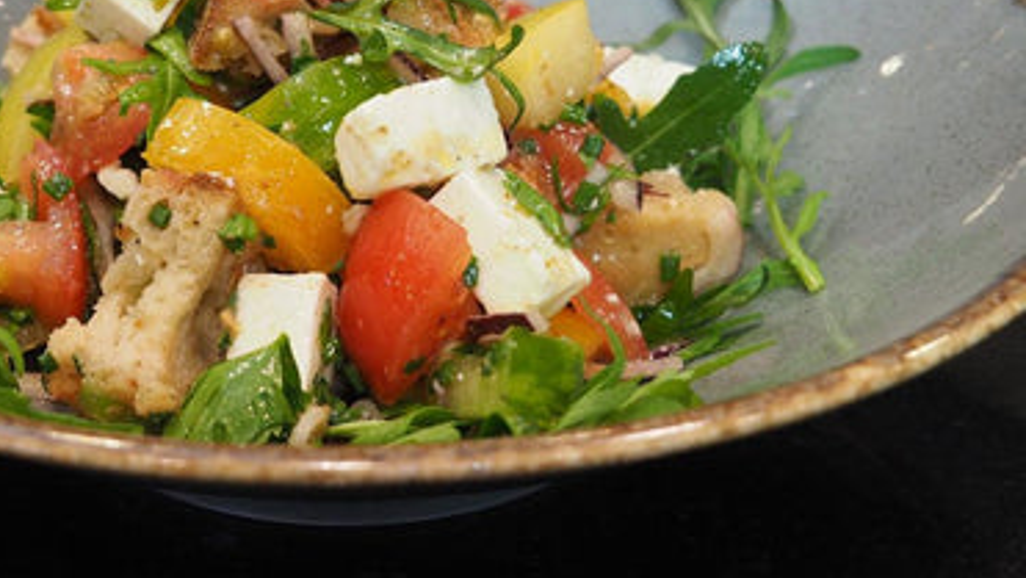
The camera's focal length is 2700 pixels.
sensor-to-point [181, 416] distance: 18.1 inches
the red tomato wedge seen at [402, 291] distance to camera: 18.4 inches
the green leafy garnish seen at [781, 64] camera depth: 22.0 inches
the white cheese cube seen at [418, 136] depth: 18.6 inches
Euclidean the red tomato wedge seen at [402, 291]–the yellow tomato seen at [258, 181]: 1.3 inches
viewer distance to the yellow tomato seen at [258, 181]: 18.9 inches
